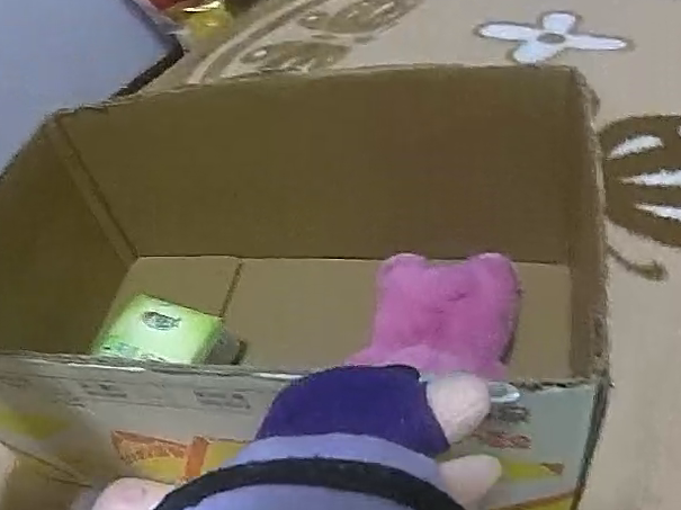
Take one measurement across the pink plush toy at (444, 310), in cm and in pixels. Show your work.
Physical size ≈ 5.6 cm
Edges: (377, 302), (515, 320)
Size in pixels = √((515 − 377)² + (320 − 302)²) = 139 px
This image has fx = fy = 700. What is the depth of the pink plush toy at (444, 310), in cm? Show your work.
Distance from the camera = focal length × physical size / size in pixels = 700 × 5.6 / 139 = 28.2 cm
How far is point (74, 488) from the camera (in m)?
0.311
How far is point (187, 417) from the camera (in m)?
0.214
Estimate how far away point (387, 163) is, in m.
0.289
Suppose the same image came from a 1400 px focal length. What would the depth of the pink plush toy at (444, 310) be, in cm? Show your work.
Distance from the camera = focal length × physical size / size in pixels = 1400 × 5.6 / 139 = 56.4 cm
